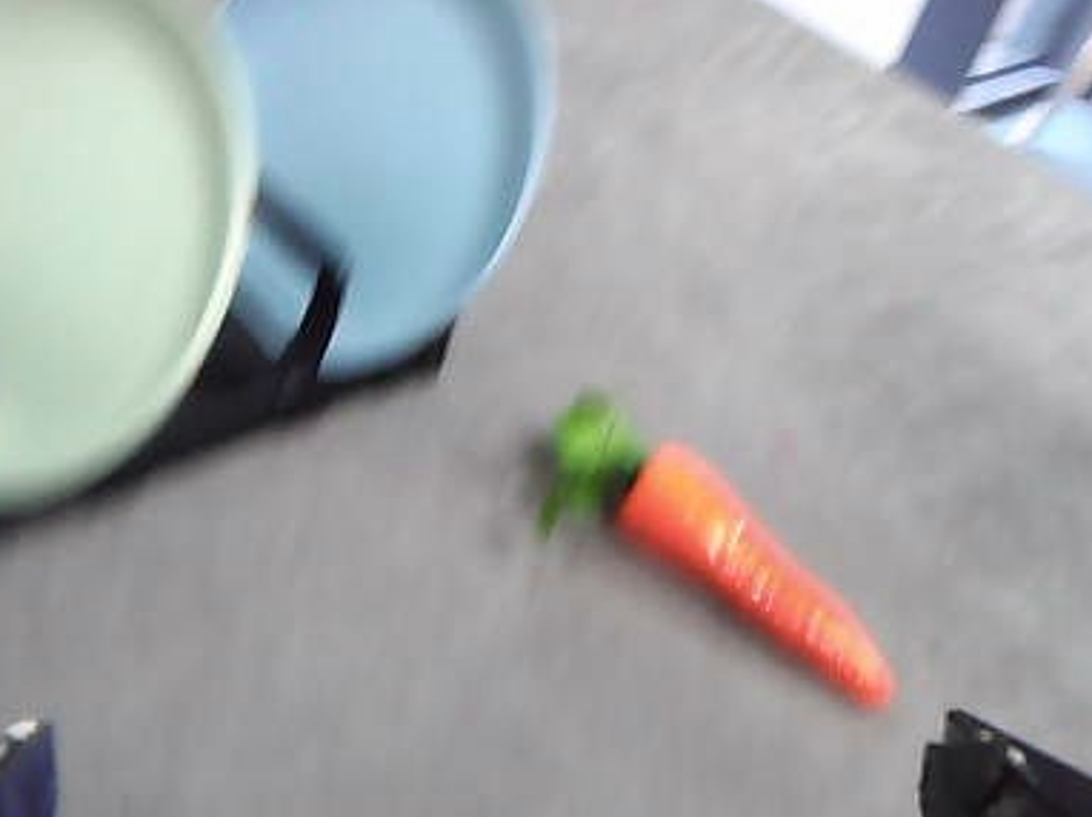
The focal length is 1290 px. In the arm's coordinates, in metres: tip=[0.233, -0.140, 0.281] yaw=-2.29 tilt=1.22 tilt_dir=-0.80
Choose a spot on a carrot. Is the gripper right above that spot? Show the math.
Carrot: pixel (664, 498)
Going straight down, the gripper lands: below the picture
Error right in the picture ≈ 0.119 m
Error up in the picture ≈ 0.325 m
Picture right, in the arm's axes = (cos(yaw), sin(yaw)) = (cos(-2.29), sin(-2.29)) = (-0.659, -0.752)
Picture up, in the arm's axes = (-sin(yaw), cos(yaw)) = (0.752, -0.659)
Move = error right × picture right + error up × picture up = 0.119 × (-0.659, -0.752) + 0.325 × (0.752, -0.659) = (0.166, -0.304) m
New position = tip + move = (0.233, -0.140) + (0.166, -0.304) = (0.399, -0.444) m
Length of the move = √(0.166² + (-0.304)²) = 0.346 m
Lined up (within 0.02 m)? 0.346 ≥ 0.02, so no
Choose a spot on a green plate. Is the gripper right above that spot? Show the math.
Green plate: pixel (55, 169)
Going straight down, the gripper lands: below the picture
Error right in the picture ≈ -0.141 m
Error up in the picture ≈ 0.381 m
Picture right, in the arm's axes = (cos(yaw), sin(yaw)) = (cos(-2.29), sin(-2.29)) = (-0.659, -0.752)
Picture up, in the arm's axes = (-sin(yaw), cos(yaw)) = (0.752, -0.659)
Move = error right × picture right + error up × picture up = -0.141 × (-0.659, -0.752) + 0.381 × (0.752, -0.659) = (0.379, -0.145) m
New position = tip + move = (0.233, -0.140) + (0.379, -0.145) = (0.612, -0.285) m
Length of the move = √(0.379² + (-0.145)²) = 0.406 m
Lined up (within 0.02 m)? 0.406 ≥ 0.02, so no
